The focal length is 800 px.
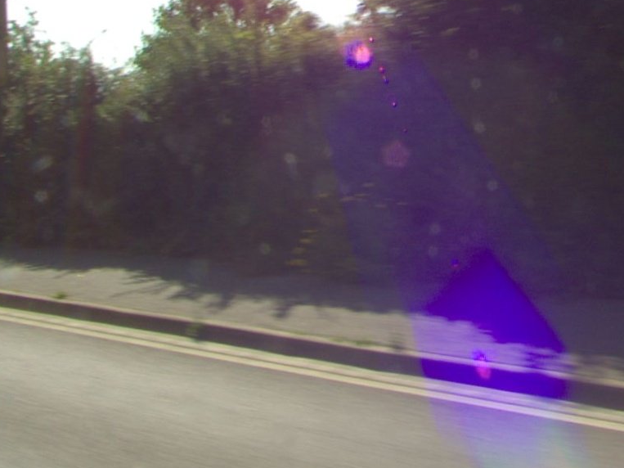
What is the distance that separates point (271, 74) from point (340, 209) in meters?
2.09

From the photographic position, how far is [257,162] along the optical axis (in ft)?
34.4

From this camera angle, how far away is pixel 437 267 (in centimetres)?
888

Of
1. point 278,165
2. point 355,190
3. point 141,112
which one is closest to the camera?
point 355,190

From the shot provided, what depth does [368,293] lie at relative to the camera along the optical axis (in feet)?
27.6

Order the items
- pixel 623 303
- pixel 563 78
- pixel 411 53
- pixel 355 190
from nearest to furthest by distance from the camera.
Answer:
pixel 623 303, pixel 563 78, pixel 411 53, pixel 355 190

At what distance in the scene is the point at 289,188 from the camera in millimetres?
10154

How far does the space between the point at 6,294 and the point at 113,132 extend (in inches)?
144

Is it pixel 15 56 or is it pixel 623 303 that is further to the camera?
pixel 15 56

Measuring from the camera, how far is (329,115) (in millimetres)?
9730

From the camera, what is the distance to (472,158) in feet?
27.9

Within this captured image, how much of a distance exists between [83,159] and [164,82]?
79.8 inches

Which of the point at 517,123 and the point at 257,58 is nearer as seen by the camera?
the point at 517,123

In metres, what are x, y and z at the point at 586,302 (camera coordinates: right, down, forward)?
(2.62, 0.63, 7.49)

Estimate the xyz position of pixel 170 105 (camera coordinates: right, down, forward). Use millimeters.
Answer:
(-2008, -1797, 11756)

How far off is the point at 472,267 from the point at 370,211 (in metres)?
1.51

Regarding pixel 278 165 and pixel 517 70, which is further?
pixel 278 165

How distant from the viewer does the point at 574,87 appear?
7.85 metres

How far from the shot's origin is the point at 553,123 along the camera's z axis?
803 cm

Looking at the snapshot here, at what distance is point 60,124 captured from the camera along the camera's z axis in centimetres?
1283

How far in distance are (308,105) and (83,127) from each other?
4269 mm

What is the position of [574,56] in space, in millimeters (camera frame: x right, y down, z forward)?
(2585, -1661, 7552)

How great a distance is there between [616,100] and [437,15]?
2.14 metres
